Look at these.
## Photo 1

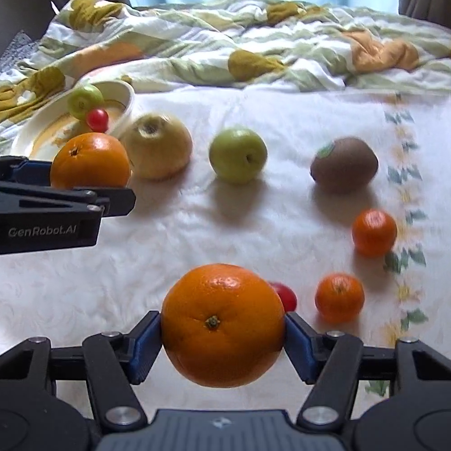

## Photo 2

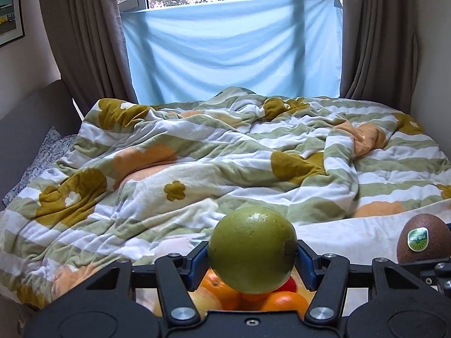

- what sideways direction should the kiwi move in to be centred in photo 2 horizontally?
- left
